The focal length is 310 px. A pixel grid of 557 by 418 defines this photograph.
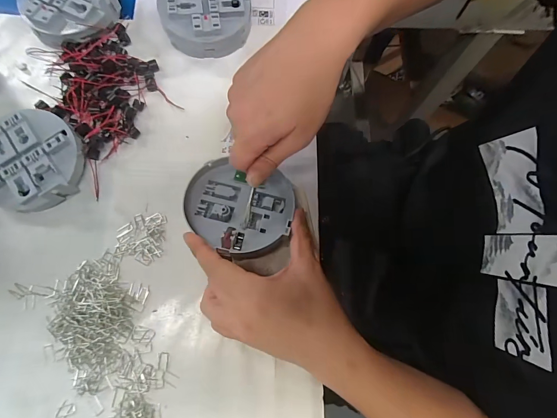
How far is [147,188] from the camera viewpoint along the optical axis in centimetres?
32.6

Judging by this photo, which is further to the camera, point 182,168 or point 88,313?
point 182,168

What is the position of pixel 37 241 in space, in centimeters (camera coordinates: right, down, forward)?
(-24.2, 3.3, 30.4)

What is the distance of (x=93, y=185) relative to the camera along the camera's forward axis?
32.2 centimetres

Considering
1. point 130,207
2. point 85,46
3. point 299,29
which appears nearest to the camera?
point 299,29

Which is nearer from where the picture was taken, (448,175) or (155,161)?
(155,161)

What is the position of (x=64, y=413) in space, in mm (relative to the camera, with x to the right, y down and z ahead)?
(-188, 179, 261)

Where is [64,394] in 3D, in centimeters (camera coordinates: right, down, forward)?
(-18.9, 16.4, 26.4)

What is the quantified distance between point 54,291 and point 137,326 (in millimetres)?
88

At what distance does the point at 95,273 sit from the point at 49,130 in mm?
151

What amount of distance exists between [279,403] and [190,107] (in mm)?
317

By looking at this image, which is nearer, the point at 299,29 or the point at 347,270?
the point at 299,29

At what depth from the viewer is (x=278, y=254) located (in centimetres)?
31.6

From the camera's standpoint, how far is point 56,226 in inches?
12.15

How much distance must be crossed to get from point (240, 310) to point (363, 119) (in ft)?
3.201

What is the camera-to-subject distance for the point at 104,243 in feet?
1.005

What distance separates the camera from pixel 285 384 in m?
0.277

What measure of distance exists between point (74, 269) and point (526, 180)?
40.5 cm

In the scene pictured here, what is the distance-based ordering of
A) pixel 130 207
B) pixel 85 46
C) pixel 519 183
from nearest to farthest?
pixel 519 183 < pixel 130 207 < pixel 85 46

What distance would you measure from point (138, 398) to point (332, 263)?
0.844 feet

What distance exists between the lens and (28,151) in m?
0.300

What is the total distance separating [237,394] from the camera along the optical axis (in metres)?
0.274

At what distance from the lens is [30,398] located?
263mm
